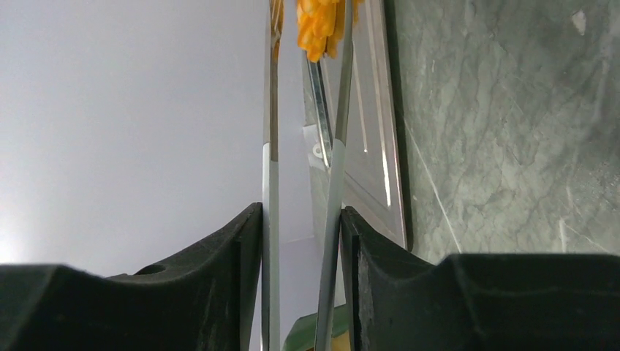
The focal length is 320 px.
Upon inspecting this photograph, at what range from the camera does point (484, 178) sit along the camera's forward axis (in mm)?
163

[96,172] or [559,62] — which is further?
[96,172]

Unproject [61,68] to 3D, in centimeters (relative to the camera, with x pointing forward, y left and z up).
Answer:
(44.8, 36.3, 15.1)

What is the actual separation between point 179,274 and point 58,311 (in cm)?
3.7

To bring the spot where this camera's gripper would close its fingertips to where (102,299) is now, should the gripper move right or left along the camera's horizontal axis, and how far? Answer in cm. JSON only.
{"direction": "left", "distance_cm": 2.1}

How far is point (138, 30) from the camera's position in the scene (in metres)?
0.438

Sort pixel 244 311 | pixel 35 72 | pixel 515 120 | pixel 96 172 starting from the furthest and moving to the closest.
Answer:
pixel 96 172
pixel 35 72
pixel 515 120
pixel 244 311

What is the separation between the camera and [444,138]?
0.189m

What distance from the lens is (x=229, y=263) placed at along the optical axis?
0.086 metres

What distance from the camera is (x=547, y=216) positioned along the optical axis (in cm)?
13.0

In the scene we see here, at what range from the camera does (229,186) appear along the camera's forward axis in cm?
72.6

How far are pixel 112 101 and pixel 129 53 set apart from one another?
9.2 centimetres

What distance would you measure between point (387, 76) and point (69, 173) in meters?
0.621

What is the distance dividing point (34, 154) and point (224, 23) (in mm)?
397

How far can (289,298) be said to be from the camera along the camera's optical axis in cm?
88.9

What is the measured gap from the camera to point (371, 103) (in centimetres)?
28.2

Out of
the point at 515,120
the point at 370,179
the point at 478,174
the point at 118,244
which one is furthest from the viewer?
the point at 118,244

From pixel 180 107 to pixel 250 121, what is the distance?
12.4 centimetres

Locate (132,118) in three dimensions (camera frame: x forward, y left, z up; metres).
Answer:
(0.536, 0.311, 0.094)

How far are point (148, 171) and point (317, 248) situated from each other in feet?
1.781

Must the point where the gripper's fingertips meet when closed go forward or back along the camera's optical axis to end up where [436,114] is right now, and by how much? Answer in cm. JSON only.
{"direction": "forward", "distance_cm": 4.2}

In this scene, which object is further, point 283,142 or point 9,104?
point 283,142

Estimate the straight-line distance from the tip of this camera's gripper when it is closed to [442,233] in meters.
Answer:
0.118

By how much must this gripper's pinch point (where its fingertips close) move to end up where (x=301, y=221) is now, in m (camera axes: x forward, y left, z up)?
(0.765, 0.035, -0.117)

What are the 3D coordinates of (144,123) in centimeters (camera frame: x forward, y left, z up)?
(54.8, 29.8, 8.7)

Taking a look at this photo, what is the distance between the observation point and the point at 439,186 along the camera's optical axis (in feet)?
0.678
